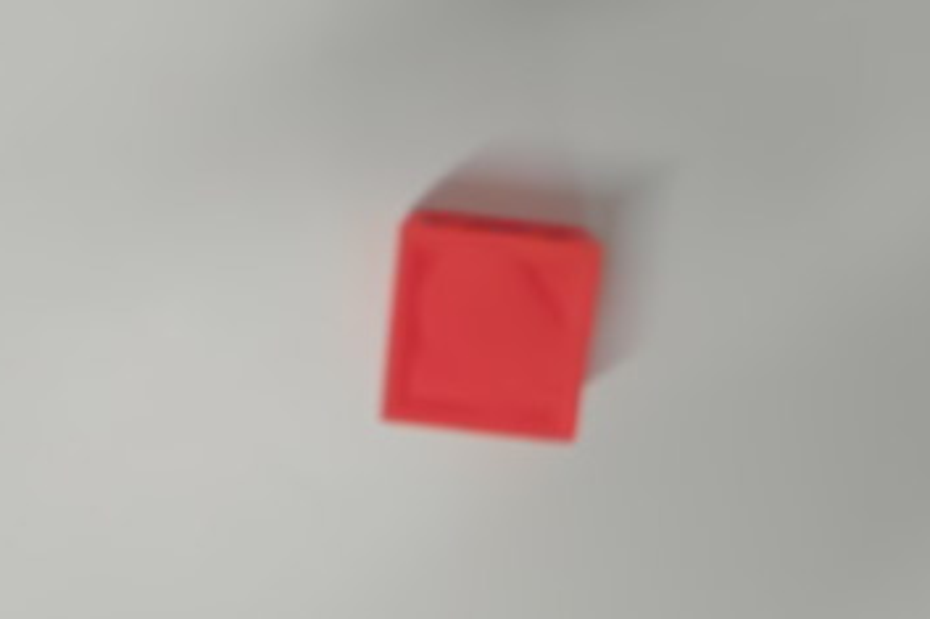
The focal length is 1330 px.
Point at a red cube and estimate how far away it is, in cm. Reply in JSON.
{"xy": [491, 333], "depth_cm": 35.8}
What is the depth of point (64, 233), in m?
0.40
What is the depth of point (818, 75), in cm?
38.5
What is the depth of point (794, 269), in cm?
40.2
